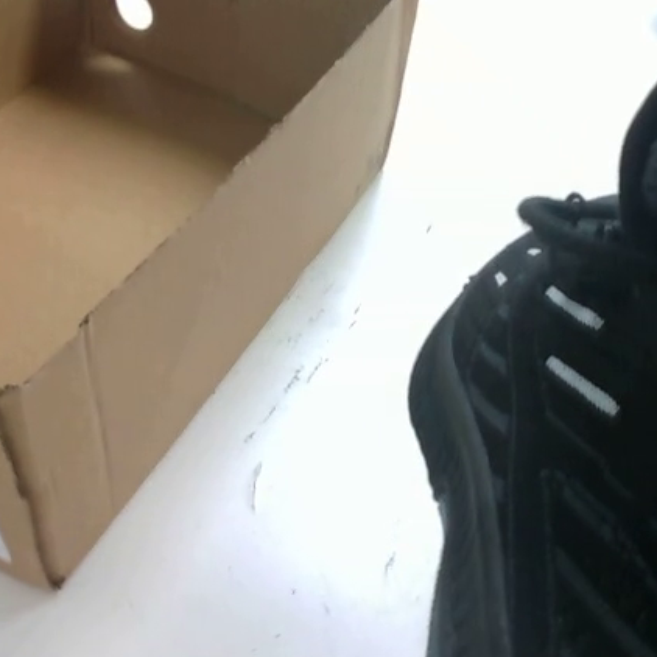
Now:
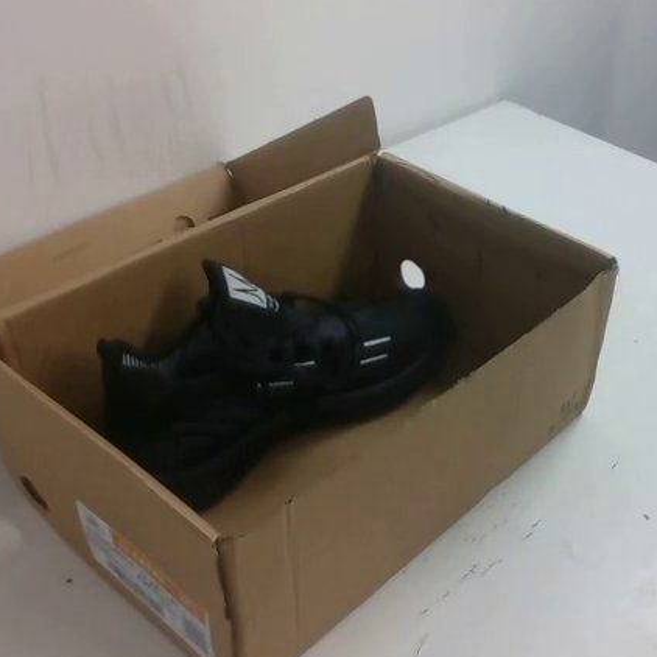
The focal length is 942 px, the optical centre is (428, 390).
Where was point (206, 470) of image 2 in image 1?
out of view
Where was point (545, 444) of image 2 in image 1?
[348, 212]
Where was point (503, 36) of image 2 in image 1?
out of view
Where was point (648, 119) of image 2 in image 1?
out of view
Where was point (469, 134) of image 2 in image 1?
out of view
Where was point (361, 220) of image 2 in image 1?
out of view
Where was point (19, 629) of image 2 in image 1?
out of view
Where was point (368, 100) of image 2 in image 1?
out of view
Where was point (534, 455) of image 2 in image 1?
[338, 227]
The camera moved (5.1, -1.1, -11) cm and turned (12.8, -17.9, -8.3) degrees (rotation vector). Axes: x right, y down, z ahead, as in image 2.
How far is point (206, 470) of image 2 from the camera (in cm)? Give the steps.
Match in image 1: out of view, so can't triangulate
Depth ≈ 56.3 cm
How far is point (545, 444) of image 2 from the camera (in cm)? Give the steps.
Match in image 1: (348, 212)
Lens distortion: small
With the camera's turn undone = (348, 212) rotated by (-12.8, 17.9, 8.3) degrees = (657, 436)
Parallax in x = 657 - 545 = 112 px
Pixels from centre = 657 - 428 = 229 px
Depth = (focal length · move right - pixels from centre · move ahead) / parallax = (942 · 5.1 - 229 · (-11)) / 112 = (4804.2 - (-2519)) / 112 = 7323.2 / 112 = 65.4 cm
